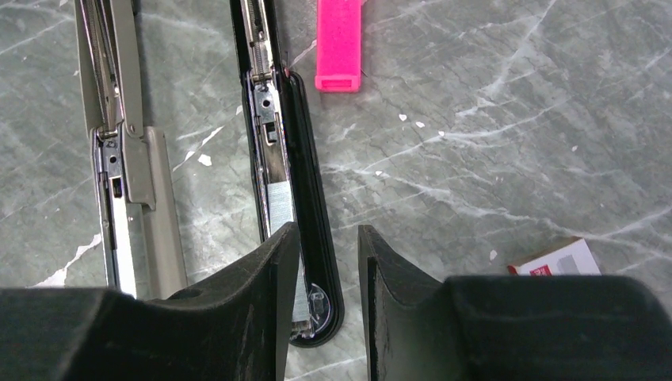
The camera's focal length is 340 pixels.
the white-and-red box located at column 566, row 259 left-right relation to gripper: Right.
